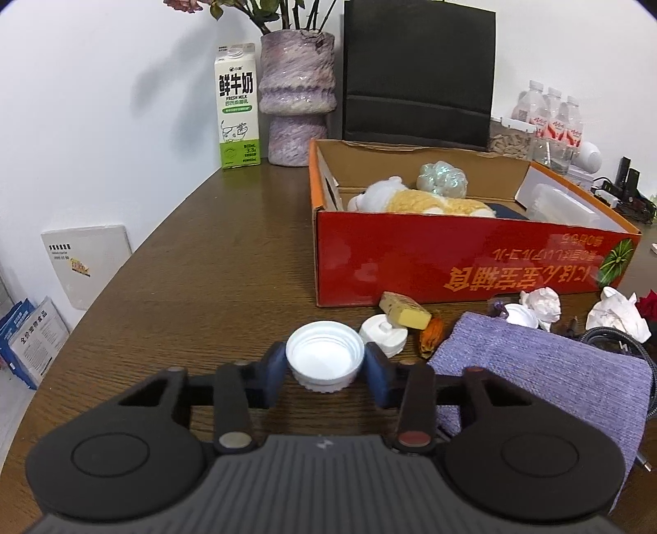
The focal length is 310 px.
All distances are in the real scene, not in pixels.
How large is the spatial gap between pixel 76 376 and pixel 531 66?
2.875 ft

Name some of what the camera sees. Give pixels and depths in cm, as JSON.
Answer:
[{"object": "small white cap", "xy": [384, 335], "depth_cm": 17.7}, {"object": "plush toy", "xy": [419, 201], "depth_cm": 22.3}, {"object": "red cardboard box", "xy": [452, 263], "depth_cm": 19.1}, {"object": "white screw lid", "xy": [325, 353], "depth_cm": 13.5}, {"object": "purple pouch", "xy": [534, 370], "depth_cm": 13.5}, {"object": "purple vase", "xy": [298, 99], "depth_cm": 42.9}]

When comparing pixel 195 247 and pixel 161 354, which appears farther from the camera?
pixel 195 247

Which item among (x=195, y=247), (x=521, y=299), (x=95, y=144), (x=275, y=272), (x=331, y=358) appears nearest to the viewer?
(x=331, y=358)

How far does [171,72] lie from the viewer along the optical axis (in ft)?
1.62

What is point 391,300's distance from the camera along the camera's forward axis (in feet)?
0.61

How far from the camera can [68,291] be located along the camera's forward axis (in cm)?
84.2

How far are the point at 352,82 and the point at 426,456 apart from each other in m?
0.51

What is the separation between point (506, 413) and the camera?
63 mm

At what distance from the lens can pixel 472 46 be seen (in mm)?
363

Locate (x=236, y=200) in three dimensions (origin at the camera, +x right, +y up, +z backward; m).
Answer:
(-0.117, 0.098, -0.384)

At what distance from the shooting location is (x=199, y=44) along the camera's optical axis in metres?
0.46

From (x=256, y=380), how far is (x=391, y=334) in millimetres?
99

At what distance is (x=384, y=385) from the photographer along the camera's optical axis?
10.4cm

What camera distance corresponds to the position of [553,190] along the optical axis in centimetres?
26.1

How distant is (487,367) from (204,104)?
66.6cm

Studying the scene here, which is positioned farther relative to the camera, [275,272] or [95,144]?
[95,144]

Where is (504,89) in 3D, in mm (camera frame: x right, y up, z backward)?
(388, 405, -493)
